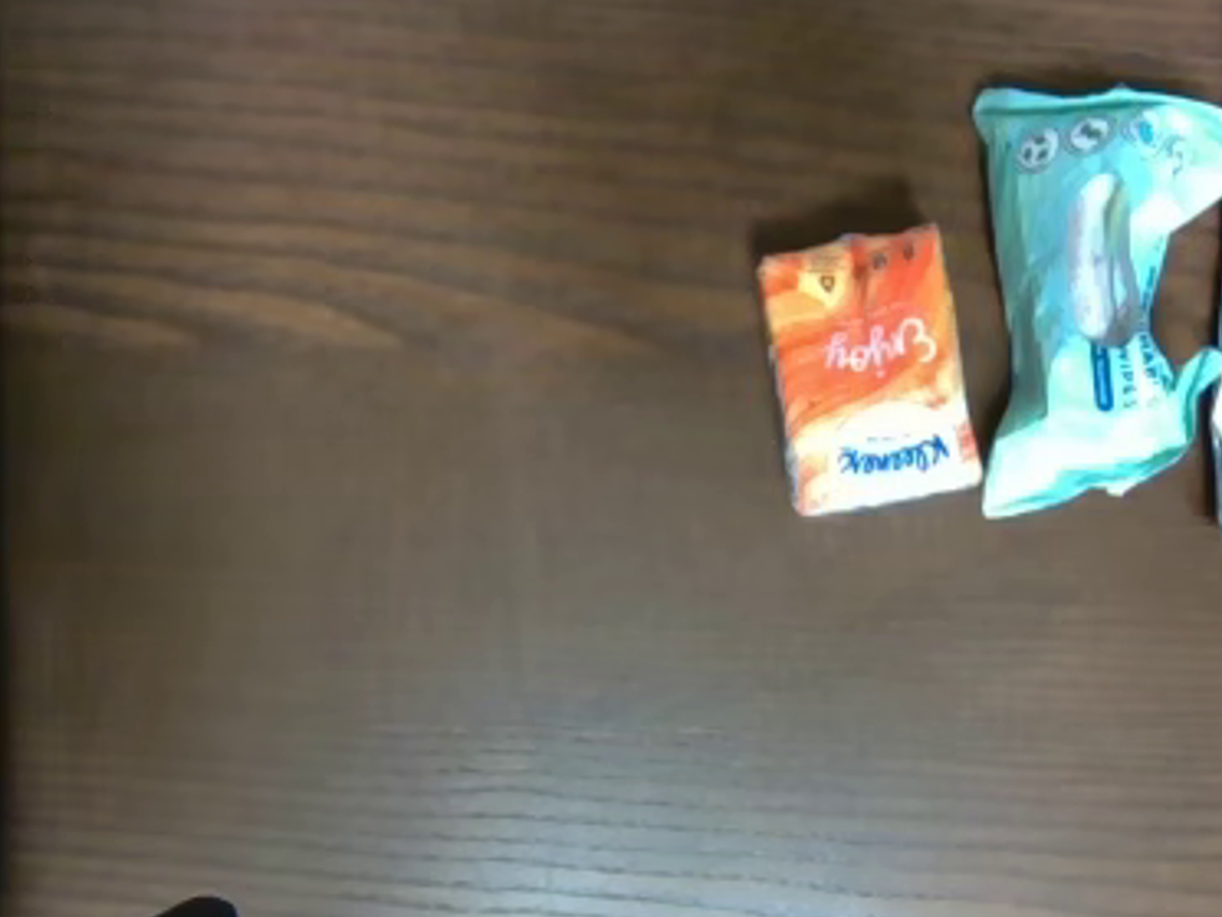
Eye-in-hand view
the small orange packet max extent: 0.075m
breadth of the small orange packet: 0.049m
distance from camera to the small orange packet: 0.295m
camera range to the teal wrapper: 0.284m
